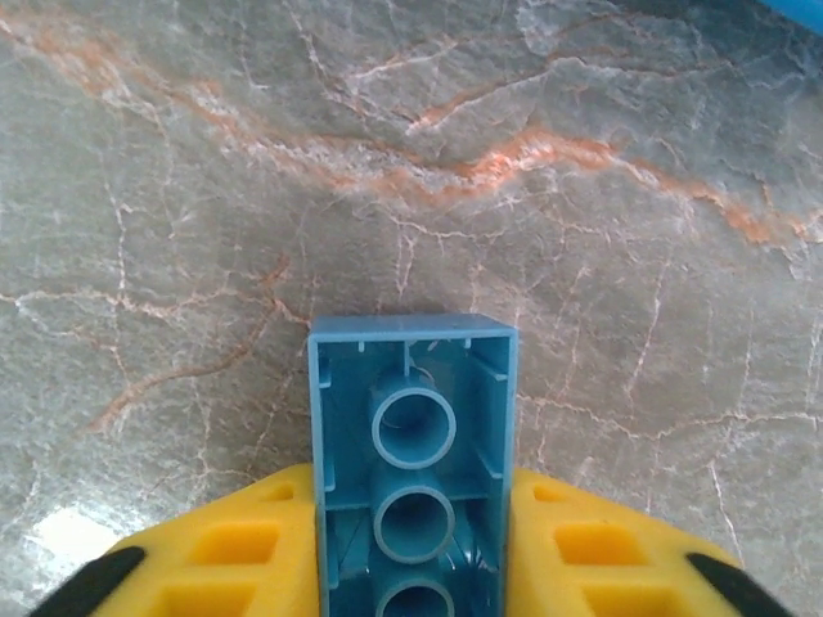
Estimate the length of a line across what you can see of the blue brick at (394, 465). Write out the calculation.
Real span ≈ 3.1 cm
Opposite edges: (314, 465), (511, 465)
Span in the image = 511 - 314 = 197 px
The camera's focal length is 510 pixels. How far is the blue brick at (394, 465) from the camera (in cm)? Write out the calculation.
Depth = focal length * real span / span in the image = 510 * 3.1 / 197 = 8.0 cm
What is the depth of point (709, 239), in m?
0.111
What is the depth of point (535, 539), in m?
0.067
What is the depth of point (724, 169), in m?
0.110
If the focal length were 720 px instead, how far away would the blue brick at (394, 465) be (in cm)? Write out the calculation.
Depth = focal length * real span / span in the image = 720 * 3.1 / 197 = 11.3 cm
